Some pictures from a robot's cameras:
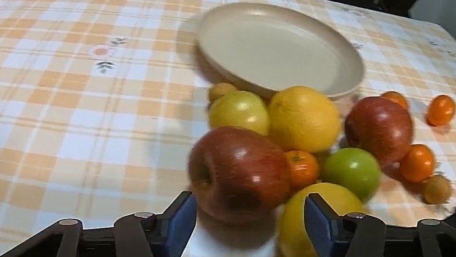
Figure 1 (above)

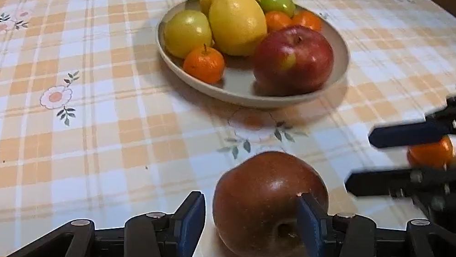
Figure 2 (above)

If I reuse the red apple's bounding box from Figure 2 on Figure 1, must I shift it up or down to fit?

down

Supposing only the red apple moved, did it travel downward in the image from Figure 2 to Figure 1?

yes

